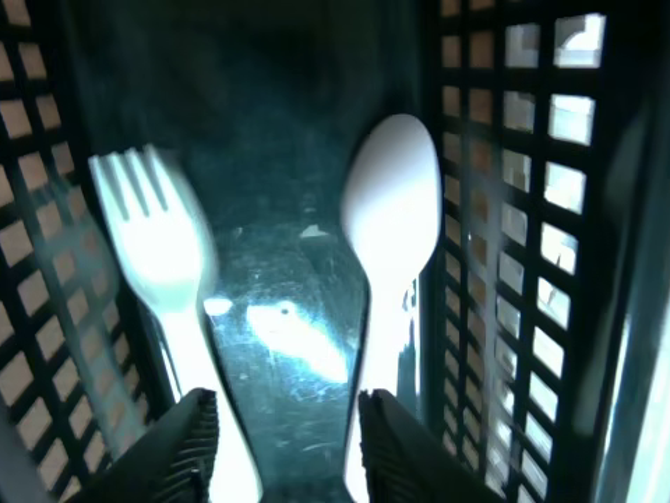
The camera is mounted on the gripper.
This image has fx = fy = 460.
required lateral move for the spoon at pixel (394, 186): right
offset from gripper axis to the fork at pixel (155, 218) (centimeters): left by 3.7, then up by 2.3
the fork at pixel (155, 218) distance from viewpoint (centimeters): 13.3
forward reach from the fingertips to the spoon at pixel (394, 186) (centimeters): 5.6
